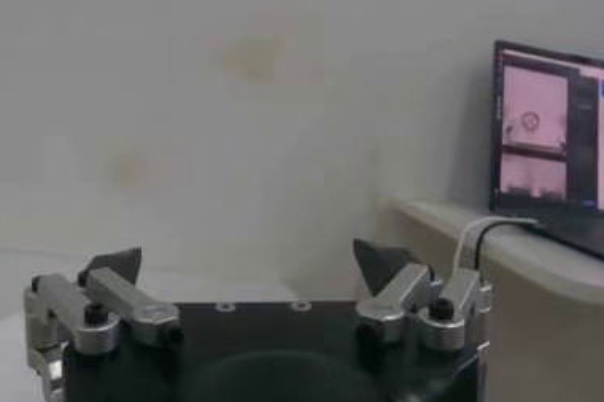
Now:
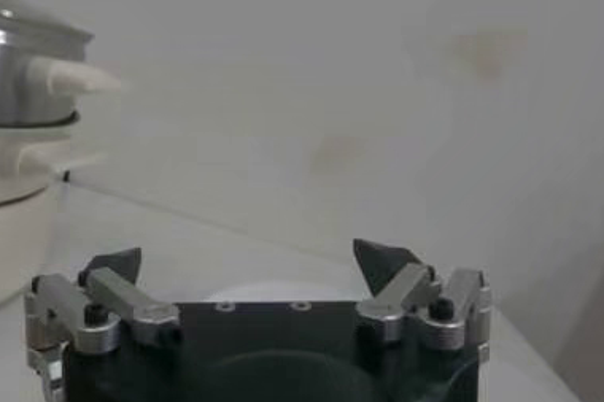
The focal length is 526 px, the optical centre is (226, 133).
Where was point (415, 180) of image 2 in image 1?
[204, 183]
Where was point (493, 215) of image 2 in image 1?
[276, 205]
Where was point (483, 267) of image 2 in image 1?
[273, 253]
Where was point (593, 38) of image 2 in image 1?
[339, 42]
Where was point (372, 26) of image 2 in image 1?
[149, 42]
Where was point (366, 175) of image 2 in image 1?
[159, 184]
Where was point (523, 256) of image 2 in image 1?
[305, 238]
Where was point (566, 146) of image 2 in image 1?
[328, 138]
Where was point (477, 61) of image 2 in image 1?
[246, 68]
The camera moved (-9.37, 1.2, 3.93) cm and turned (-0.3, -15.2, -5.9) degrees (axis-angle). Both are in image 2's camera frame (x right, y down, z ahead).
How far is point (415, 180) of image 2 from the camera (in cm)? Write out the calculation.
Match in image 1: (204, 183)
Lens distortion: small
Corrected for the turn = (204, 183) rotated by (0.3, 15.2, 5.9) degrees = (340, 186)
Disparity in x = 340 - 415 = -75 px
Pixels from centre = 340 - 226 = 114 px
Depth = (focal length * move right - pixels from centre * move ahead) / disparity = (526 * (-9.37) - 114 * 3.93) / (-75) = (-4928.62 - 448.02) / (-75) = -5376.64 / (-75) = 71.7 cm
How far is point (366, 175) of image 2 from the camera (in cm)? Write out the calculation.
Match in image 1: (159, 184)
Lens distortion: small
Corrected for the turn = (159, 184) rotated by (0.3, 15.2, 5.9) degrees = (294, 181)
Disparity in x = 294 - 366 = -72 px
Pixels from centre = 294 - 226 = 68 px
Depth = (focal length * move right - pixels from centre * move ahead) / disparity = (526 * (-9.37) - 68 * 3.93) / (-72) = (-4928.62 - 267.24) / (-72) = -5195.86 / (-72) = 72.2 cm
